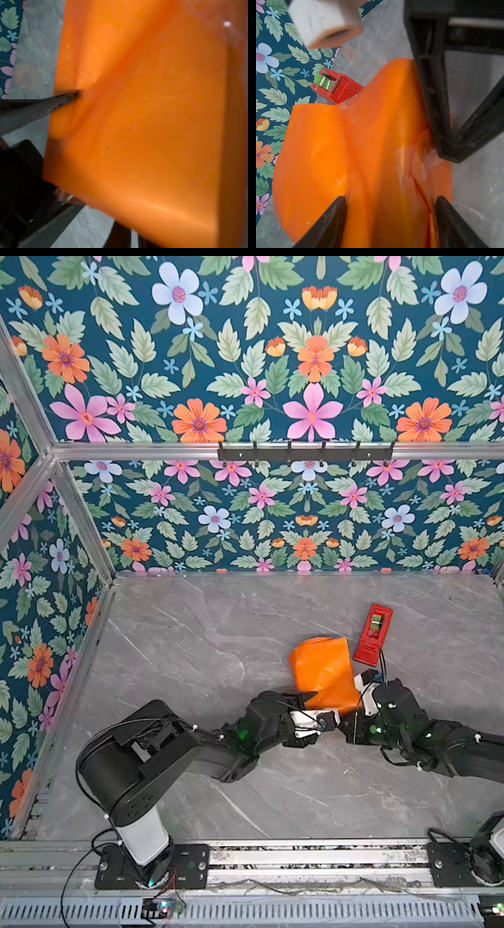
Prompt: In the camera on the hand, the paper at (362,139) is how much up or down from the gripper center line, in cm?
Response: 3.5 up

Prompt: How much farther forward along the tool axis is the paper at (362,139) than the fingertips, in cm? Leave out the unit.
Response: 2.4

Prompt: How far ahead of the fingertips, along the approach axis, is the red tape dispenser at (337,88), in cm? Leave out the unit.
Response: 17.5

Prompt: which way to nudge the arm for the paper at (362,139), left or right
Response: left

